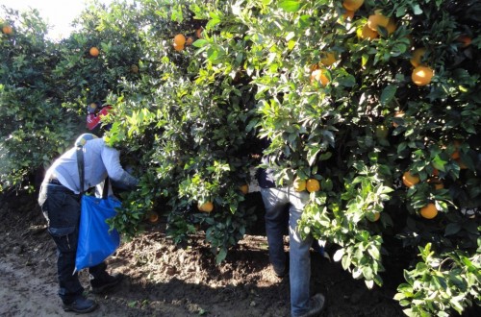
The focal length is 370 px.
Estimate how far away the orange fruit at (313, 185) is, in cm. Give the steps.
Edge pixels: (313, 178), (313, 192)
Real span ≈ 9.0 cm
Span in the image = 192 − 178 = 14 px
Depth = focal length × real span / span in the image = 370 × 9.0 / 14 = 237.9 cm
